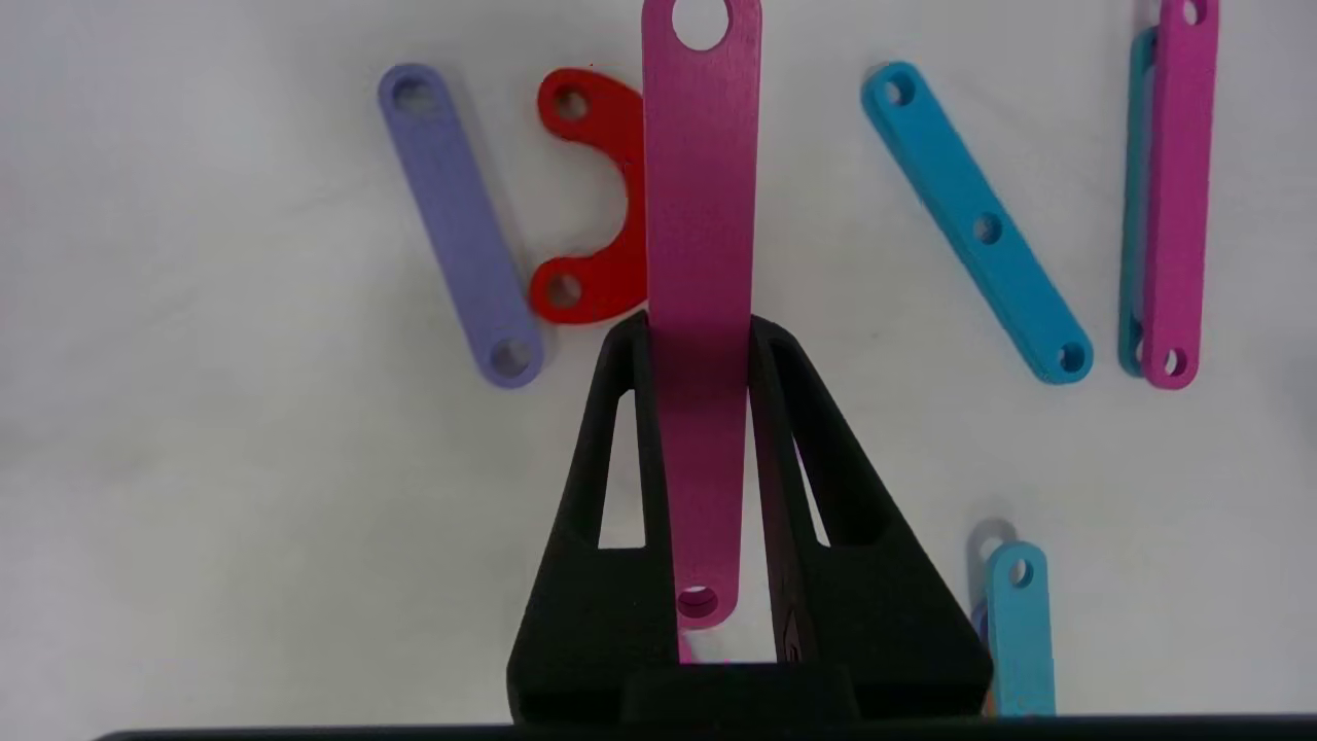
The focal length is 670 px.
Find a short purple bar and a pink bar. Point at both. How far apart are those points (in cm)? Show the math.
Short purple bar: at (459, 221), depth: about 17.6 cm
Pink bar: at (699, 205), depth: about 11.3 cm
Gap across the image: about 6.0 cm
Depth gap = 17.6 - 11.3 = 6.3 cm
Straight-line distance = sqrt(gap across the image^2 + depth gap^2) = sqrt(6.0^2 + 6.3^2) = 8.7 cm
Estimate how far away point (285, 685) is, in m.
0.17
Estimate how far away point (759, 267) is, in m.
0.20
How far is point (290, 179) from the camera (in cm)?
17.2
